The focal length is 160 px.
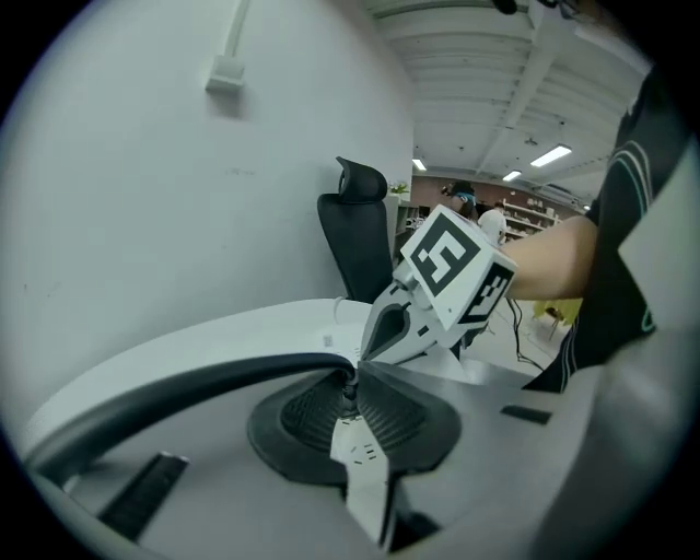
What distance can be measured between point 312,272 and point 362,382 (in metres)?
0.647

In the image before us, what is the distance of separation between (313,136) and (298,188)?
22.7 cm

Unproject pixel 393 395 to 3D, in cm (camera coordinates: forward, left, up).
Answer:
(7.1, -2.1, -5.7)

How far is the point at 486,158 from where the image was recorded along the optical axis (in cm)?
260.2

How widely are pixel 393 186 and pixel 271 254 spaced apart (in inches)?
39.11

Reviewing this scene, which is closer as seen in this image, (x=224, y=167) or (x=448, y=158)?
(x=224, y=167)

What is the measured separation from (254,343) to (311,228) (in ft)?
1.628

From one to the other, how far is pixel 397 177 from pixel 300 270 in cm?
127.7

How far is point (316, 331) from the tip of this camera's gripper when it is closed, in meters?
0.179

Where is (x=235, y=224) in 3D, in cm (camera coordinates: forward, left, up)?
(39.2, 31.7, 15.2)

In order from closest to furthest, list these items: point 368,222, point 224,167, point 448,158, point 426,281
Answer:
point 426,281 < point 224,167 < point 368,222 < point 448,158

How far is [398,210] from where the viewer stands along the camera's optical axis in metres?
1.261

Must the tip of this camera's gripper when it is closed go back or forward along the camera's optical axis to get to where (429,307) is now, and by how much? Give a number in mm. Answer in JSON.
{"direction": "forward", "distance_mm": 32}

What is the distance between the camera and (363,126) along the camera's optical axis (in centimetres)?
72.8

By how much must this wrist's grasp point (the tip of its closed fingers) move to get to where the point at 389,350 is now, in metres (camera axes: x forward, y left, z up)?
(0.067, -0.037, -0.028)

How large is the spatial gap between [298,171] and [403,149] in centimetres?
135.0

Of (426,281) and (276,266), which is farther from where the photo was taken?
(276,266)

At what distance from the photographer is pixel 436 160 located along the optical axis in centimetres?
353.1

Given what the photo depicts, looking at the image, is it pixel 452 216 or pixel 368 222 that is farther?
pixel 368 222

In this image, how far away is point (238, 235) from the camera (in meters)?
0.408

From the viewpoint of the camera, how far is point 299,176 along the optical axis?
51.9 centimetres

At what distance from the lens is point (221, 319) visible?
0.320 meters

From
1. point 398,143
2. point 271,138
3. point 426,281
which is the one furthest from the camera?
point 398,143

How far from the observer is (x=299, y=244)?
2.005 feet

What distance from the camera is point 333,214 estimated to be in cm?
55.0

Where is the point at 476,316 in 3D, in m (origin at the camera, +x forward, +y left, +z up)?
(0.110, -0.098, -0.029)

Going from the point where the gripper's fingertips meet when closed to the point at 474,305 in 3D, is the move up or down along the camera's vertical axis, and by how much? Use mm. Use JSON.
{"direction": "up", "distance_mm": 35}
